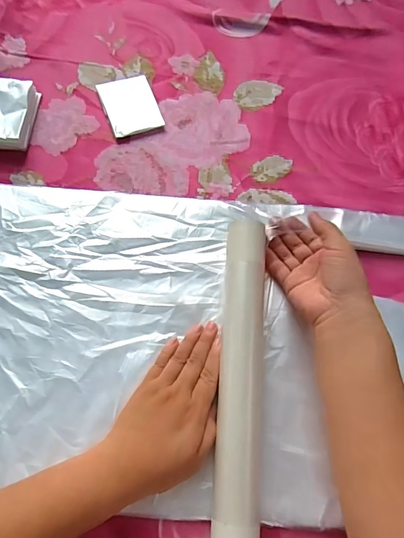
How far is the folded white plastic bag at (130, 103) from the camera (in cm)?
47.8
